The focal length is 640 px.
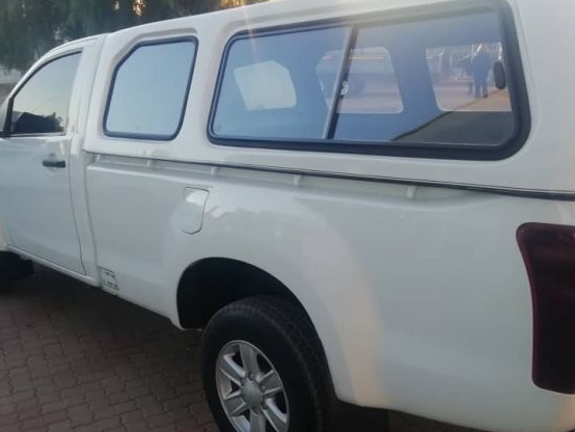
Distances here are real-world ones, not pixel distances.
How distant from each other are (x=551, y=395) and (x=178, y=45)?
7.44 ft

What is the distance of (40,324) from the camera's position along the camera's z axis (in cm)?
457

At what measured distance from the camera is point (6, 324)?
15.1 ft

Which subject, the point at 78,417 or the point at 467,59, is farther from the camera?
the point at 78,417

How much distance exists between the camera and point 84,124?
3.57m

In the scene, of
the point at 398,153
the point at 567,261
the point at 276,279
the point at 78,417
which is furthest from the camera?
the point at 78,417

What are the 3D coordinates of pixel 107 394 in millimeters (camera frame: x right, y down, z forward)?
(-1020, 1009, 3586)

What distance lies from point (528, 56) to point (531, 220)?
18.3 inches

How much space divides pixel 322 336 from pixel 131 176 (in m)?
1.42

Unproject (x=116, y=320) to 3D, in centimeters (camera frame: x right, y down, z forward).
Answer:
(-124, 76, 462)

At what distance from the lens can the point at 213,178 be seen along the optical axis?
2737mm

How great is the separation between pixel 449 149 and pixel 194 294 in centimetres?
148

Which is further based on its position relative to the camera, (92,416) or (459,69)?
(92,416)

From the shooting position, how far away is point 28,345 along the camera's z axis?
4.24 m

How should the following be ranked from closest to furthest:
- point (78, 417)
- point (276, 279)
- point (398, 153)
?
point (398, 153)
point (276, 279)
point (78, 417)

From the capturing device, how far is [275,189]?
7.99ft

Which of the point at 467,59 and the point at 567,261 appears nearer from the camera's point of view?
the point at 567,261

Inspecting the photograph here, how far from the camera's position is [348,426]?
7.98 ft

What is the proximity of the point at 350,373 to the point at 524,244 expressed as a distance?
0.80 m

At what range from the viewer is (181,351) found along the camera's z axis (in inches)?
161

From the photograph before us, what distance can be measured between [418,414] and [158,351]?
2.36 m

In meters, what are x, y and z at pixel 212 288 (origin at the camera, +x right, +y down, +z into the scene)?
(-0.35, 0.34, 2.95)

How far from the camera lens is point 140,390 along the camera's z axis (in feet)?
11.8
